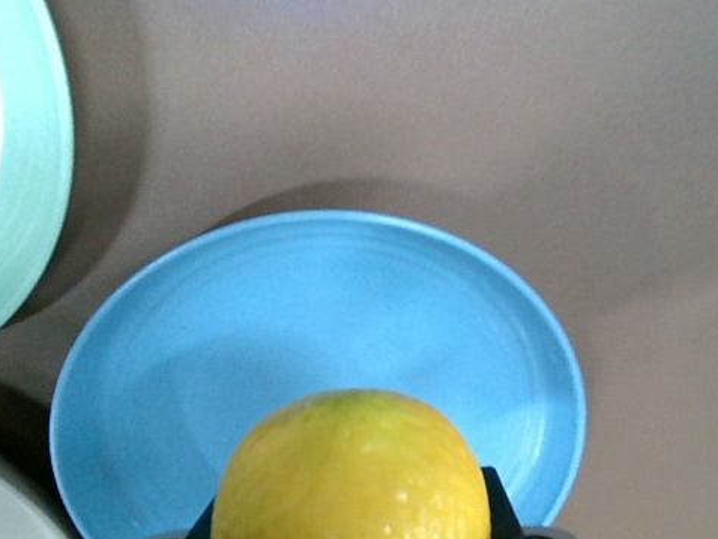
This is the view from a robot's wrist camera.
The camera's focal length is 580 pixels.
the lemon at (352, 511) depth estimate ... 11.2 centimetres
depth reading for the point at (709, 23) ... 18.9 centimetres
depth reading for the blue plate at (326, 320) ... 21.7 centimetres
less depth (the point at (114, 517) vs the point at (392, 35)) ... The point at (392, 35)
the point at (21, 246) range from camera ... 20.2 centimetres
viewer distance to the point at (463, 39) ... 19.1 centimetres
